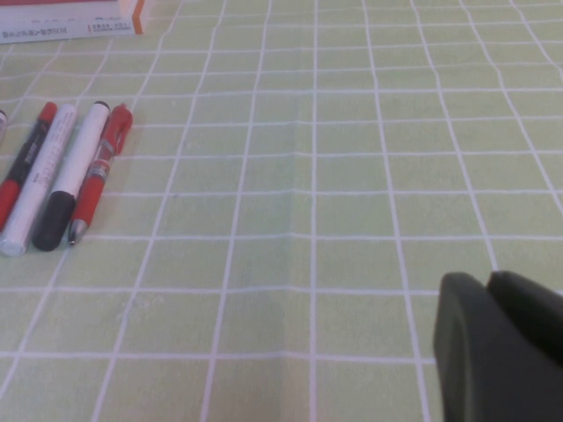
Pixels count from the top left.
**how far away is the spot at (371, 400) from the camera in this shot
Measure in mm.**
about 232 mm

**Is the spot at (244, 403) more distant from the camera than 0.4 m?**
no

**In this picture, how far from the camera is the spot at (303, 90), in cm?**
about 42.9 cm

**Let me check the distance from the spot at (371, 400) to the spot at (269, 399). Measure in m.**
about 0.044 m

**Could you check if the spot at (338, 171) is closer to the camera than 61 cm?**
yes

